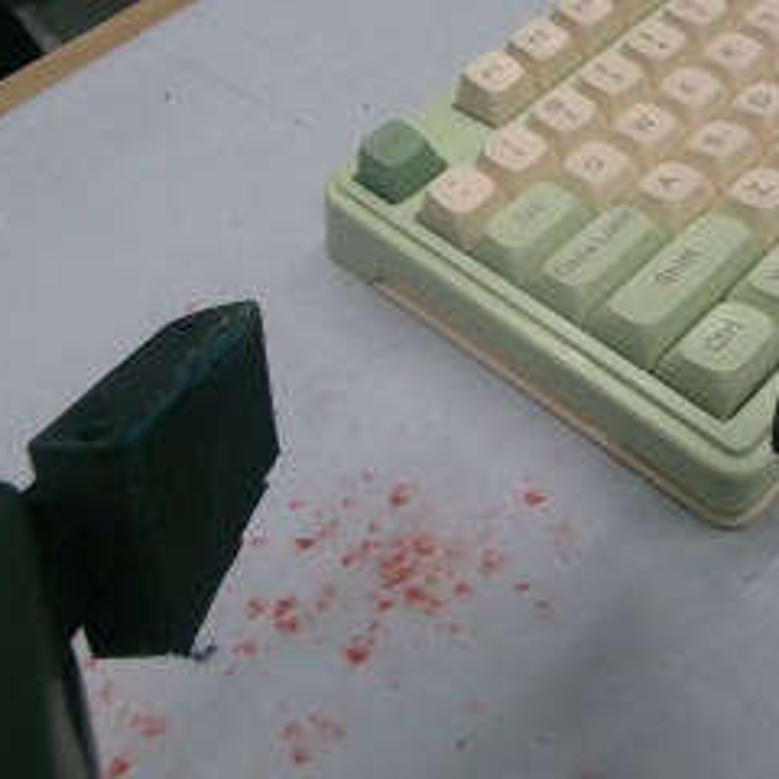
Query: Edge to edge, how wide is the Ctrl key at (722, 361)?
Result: 2.2 cm.
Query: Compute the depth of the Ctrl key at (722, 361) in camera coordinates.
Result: 13.7 cm.
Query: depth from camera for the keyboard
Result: 17.1 cm.
